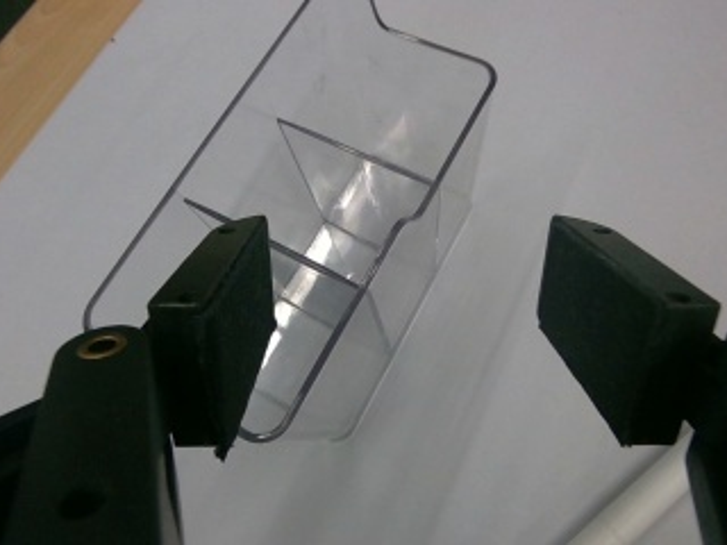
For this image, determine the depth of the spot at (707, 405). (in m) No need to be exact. 0.07
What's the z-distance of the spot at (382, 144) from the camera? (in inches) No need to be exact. 8
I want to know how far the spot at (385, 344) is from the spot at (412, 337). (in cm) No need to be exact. 3
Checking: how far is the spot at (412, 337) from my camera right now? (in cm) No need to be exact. 22
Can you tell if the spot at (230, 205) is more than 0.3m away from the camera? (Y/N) N
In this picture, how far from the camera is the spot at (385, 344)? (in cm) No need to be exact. 19
